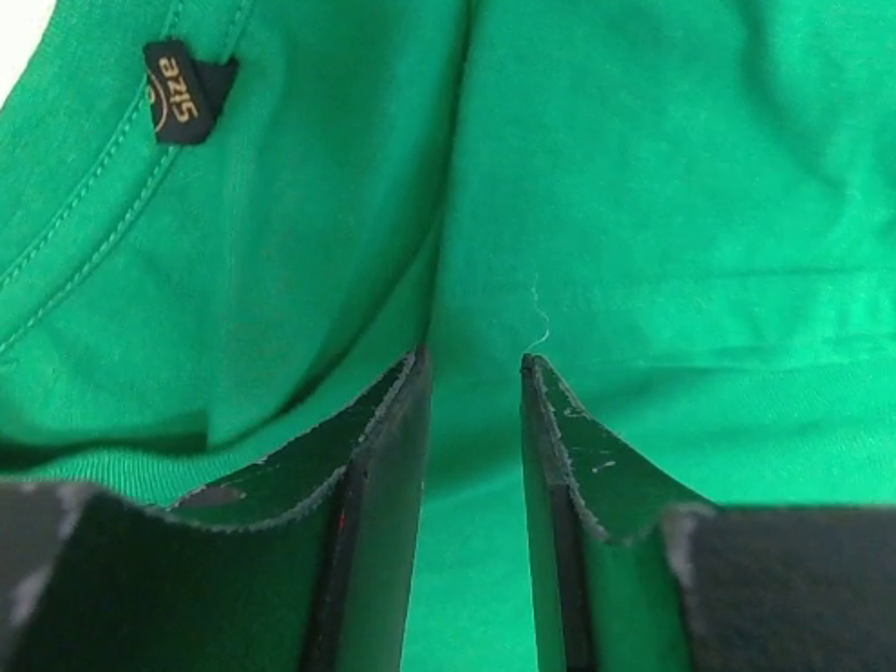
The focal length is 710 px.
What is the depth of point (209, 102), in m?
0.122
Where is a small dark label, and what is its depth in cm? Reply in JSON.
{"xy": [189, 89], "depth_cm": 11.9}
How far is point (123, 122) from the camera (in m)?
0.120
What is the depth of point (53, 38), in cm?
11.2
